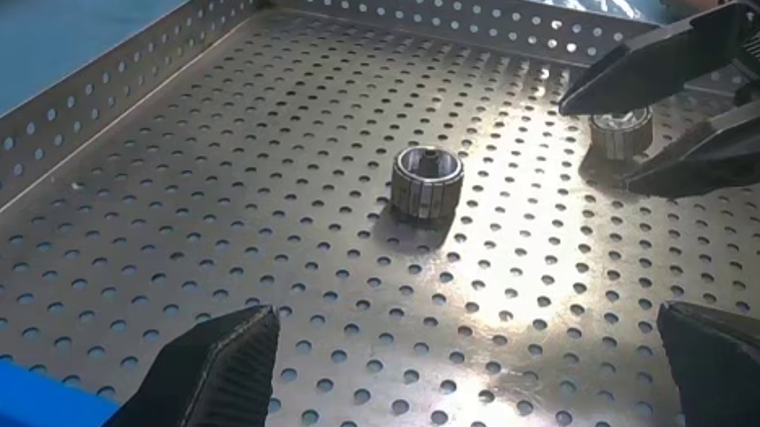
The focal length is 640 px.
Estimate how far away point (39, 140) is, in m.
0.330
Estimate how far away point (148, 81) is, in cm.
40.5
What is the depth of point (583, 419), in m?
0.238
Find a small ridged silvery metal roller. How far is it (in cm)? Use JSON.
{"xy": [426, 174], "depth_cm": 32.2}
